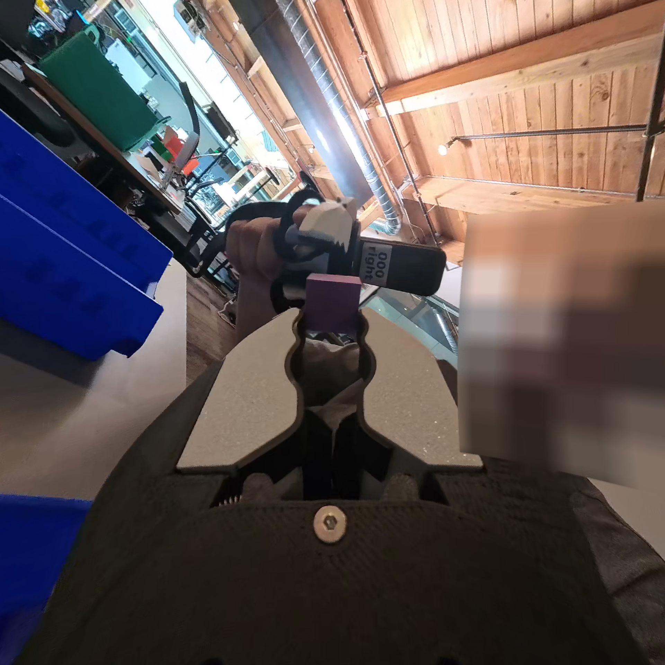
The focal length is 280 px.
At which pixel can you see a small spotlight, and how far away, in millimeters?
(444, 148), 3254 millimeters

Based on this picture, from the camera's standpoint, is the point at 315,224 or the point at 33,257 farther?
the point at 33,257

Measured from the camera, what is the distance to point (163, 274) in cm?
64.7

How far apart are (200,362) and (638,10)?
3.45 m

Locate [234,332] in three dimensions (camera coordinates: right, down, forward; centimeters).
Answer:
(-107.8, 0.2, 306.3)

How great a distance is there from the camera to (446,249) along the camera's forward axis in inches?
179.14

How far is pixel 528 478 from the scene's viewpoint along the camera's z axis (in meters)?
0.06

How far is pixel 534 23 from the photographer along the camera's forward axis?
6.713 ft

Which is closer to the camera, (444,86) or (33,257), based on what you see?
(33,257)

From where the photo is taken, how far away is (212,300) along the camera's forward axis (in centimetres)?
325.2

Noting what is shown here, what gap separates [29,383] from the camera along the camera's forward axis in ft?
0.77

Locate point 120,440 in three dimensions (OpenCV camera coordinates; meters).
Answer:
(-0.202, 0.102, 0.265)

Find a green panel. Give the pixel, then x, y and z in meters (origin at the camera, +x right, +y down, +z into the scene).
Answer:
(93,96), at (-1.161, -1.144, 1.355)

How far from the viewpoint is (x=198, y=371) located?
75.84 inches

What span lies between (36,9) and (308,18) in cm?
346.0

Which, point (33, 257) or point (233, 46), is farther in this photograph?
point (233, 46)

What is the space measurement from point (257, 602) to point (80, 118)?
2.00 meters

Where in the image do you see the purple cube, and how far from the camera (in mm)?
(332, 306), 134 mm

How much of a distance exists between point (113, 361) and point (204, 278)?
12.380 ft

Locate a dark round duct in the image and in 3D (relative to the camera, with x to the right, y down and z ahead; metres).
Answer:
[324,119], at (-0.112, -2.922, 3.830)

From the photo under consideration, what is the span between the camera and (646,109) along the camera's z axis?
188.8 centimetres
